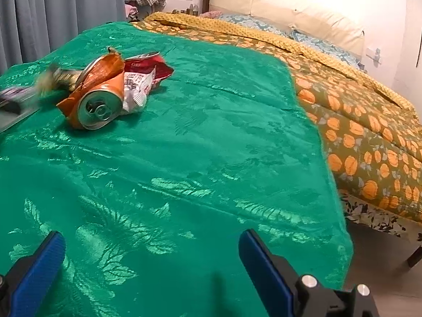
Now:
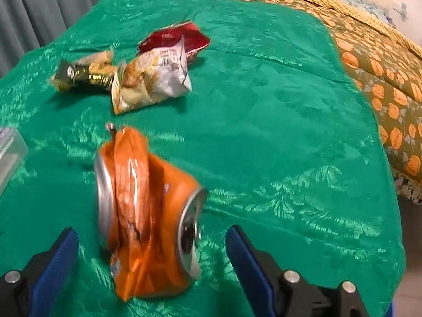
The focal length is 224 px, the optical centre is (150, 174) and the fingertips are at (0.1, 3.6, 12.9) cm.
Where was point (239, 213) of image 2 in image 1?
[177, 195]
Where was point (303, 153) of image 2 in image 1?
[242, 158]
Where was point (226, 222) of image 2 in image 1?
[163, 200]
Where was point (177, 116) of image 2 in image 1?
[133, 126]
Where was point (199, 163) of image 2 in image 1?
[146, 158]
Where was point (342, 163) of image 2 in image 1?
[280, 167]
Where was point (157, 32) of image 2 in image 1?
[128, 61]
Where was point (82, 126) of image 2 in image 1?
[53, 127]
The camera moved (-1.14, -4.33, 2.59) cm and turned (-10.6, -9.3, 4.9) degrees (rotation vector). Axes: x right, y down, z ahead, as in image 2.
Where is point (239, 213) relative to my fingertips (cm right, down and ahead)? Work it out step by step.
Match in image 1: (177, 195)
Lens distortion: small
Without the rotation = (177, 195) rotated by (10.6, 9.3, -4.9) degrees = (215, 149)
Parallax in y = 149 - 213 = -64 px
Pixels from centre = 149 - 174 = -25 px
Depth = (focal length · move down - pixels from centre · move ahead) / parallax = (224 · (-4.33) - (-25) · 2.59) / (-64) = (-969.92 - (-64.75)) / (-64) = -905.17 / (-64) = 14.1 cm
Right of the camera ≈ 6.0 cm
Down from the camera ≈ 2.6 cm
Offset = (right, down, depth) - fingertips = (6.0, 2.6, 14.1) - (0.1, 3.6, 12.9) = (5.9, -1.0, 1.2) cm
Between the fingers? no
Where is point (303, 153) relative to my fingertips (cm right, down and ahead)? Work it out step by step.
Match in image 1: (242, 158)
Lens distortion: significant, but it mostly cancels in the depth
Without the rotation = (242, 158) rotated by (10.6, 9.3, -4.9) degrees = (289, 101)
Parallax in y = 101 - 153 = -52 px
Pixels from centre = 101 - 174 = -73 px
Depth = (focal length · move down - pixels from centre · move ahead) / parallax = (224 · (-4.33) - (-73) · 2.59) / (-52) = (-969.92 - (-189.07)) / (-52) = -780.85 / (-52) = 15.0 cm
Right of the camera ≈ 12.4 cm
Down from the camera ≈ -1.7 cm
Offset = (right, down, depth) - fingertips = (12.4, -1.7, 15.0) - (0.1, 3.6, 12.9) = (12.3, -5.3, 2.1) cm
Between the fingers? no
